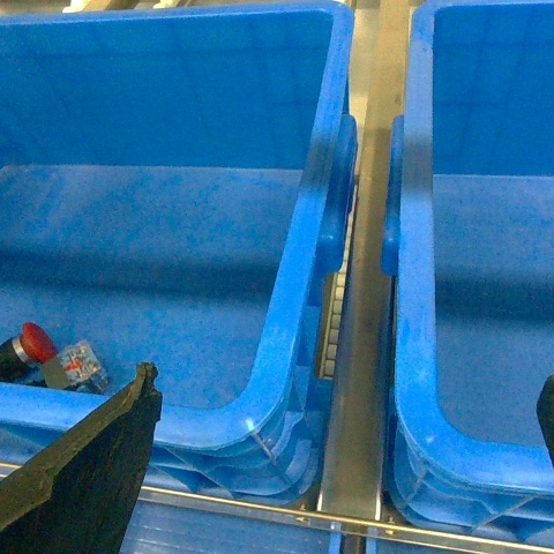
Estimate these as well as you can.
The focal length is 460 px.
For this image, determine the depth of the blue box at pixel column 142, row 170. Approximately 0.49 m.
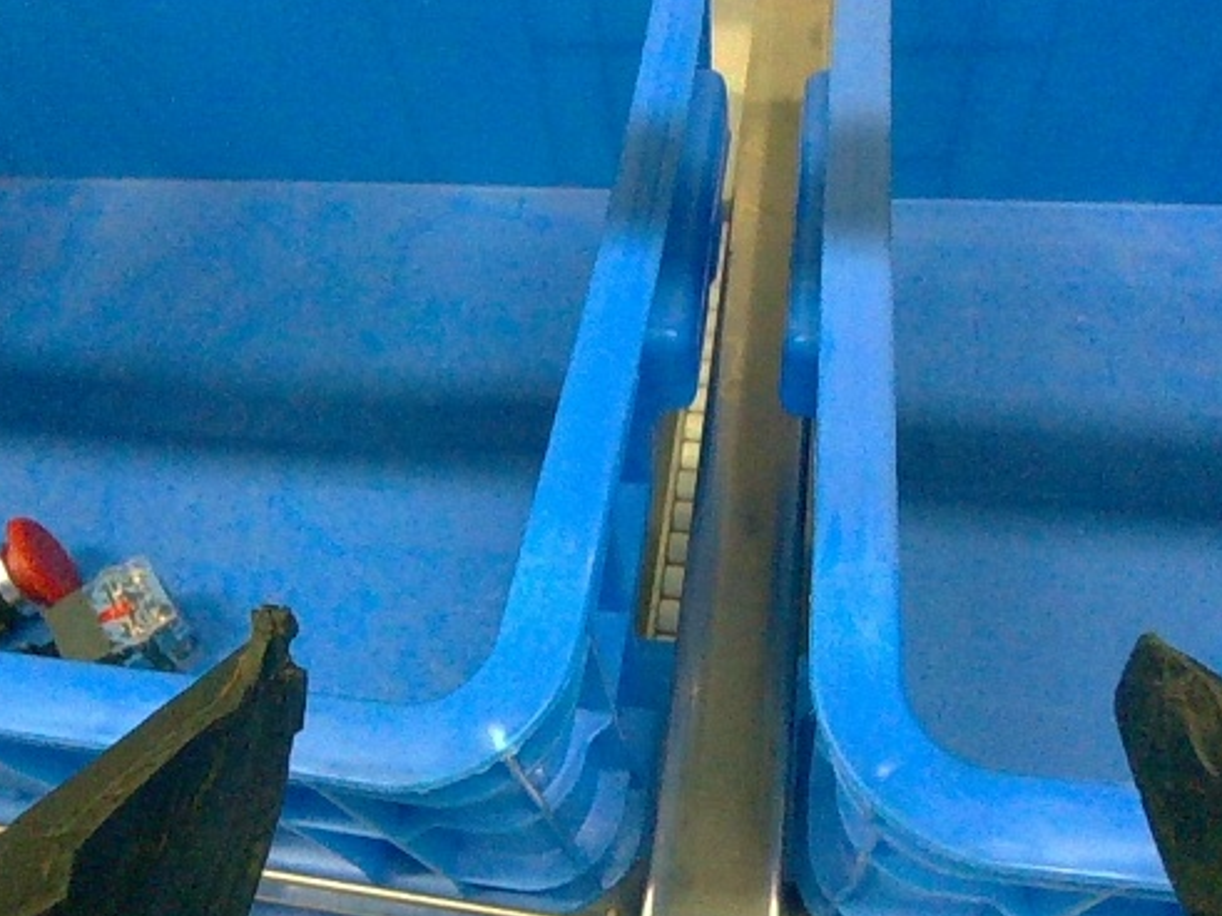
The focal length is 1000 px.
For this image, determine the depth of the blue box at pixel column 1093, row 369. Approximately 0.38 m.
